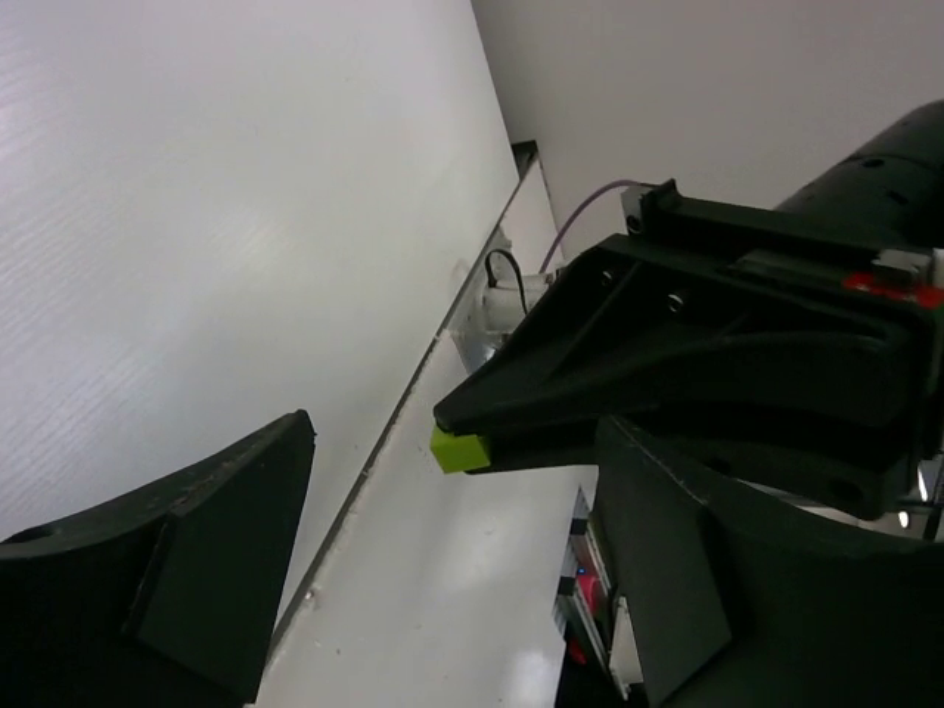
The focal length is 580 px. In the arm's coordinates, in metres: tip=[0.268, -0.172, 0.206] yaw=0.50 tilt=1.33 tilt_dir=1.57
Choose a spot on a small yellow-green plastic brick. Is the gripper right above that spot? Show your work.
Small yellow-green plastic brick: pixel (460, 453)
Going straight down, the gripper lands at: (29, 437)
Gap right in the picture ≈ 0.026 m
Gap up in the picture ≈ -0.007 m
Picture right, in the arm's axes = (cos(yaw), sin(yaw)) = (cos(0.50), sin(0.50)) = (0.878, 0.479)
Picture up, in the arm's axes = (-sin(yaw), cos(yaw)) = (-0.479, 0.878)
Move = gap right × picture right + gap up × picture up = 0.026 × (0.878, 0.479) + (-0.007) × (-0.479, 0.878) = (0.026, 0.006) m
Goal = tip + move = (0.268, -0.172) + (0.026, 0.006) = (0.294, -0.166) m
Length of the move = √(0.026² + 0.006²) = 0.027 m
Lined up (within 0.02 m)? 0.027 ≥ 0.02, so no
